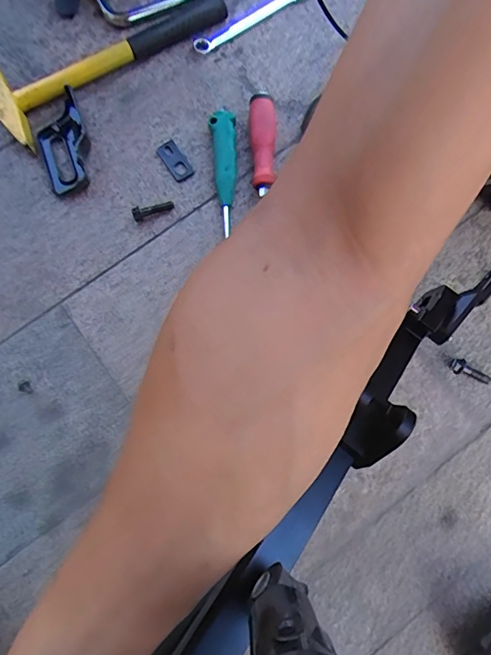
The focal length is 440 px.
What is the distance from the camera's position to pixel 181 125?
0.54 metres

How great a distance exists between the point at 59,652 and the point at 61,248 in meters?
0.42

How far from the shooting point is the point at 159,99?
21.56 inches

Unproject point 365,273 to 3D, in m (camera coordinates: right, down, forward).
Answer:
(0.046, -0.021, 0.170)

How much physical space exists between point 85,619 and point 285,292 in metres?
0.17

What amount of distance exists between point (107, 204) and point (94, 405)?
236 mm

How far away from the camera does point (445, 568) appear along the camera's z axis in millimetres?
475

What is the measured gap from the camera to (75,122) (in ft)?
1.77

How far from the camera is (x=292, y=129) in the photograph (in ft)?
1.79

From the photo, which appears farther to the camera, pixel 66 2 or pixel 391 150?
pixel 66 2

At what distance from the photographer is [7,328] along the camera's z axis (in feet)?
1.64

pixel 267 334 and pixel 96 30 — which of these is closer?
pixel 267 334

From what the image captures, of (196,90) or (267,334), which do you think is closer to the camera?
(267,334)

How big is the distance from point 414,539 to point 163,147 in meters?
0.54

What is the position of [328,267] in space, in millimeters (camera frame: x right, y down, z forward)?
(32, -23, 171)

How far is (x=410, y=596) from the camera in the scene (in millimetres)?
471

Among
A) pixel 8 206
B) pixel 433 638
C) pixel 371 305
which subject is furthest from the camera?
pixel 8 206

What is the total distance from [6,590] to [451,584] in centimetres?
46.8

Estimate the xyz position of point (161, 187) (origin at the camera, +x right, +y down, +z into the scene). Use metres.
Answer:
(-0.102, -0.170, 0.536)

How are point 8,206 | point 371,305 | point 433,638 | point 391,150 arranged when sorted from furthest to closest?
point 8,206
point 433,638
point 371,305
point 391,150

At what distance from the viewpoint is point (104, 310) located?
0.51m

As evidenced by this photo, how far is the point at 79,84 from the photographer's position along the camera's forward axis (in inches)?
22.93

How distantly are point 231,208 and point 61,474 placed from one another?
35.6 cm
